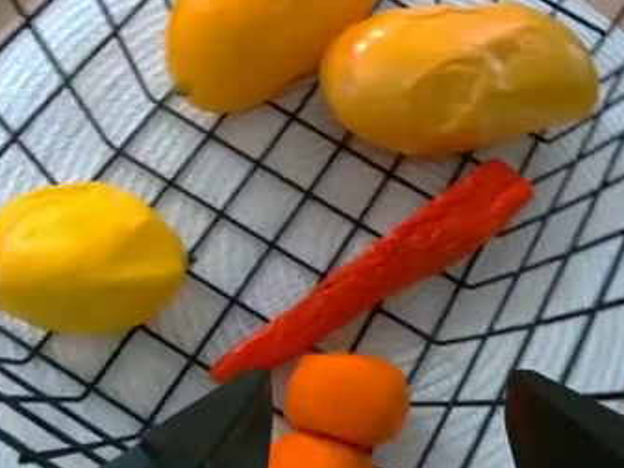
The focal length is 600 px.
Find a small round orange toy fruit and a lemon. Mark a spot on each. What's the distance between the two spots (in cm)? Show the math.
Small round orange toy fruit: pixel (349, 387), depth: about 19.5 cm
Lemon: pixel (80, 254), depth: about 19.5 cm
Gap in the image plane: about 9.8 cm
Depth gap = 19.5 - 19.5 = 0.0 cm
Distance = sqrt(gap in the image plane^2 + depth gap^2) = sqrt(9.8^2 + 0.0^2) = 9.8 cm
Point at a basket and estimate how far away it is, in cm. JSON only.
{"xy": [49, 106], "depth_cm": 24.6}
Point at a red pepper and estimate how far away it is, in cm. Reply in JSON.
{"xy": [460, 221], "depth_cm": 22.9}
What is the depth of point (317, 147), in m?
0.26
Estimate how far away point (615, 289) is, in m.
0.26
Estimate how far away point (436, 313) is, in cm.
24.4
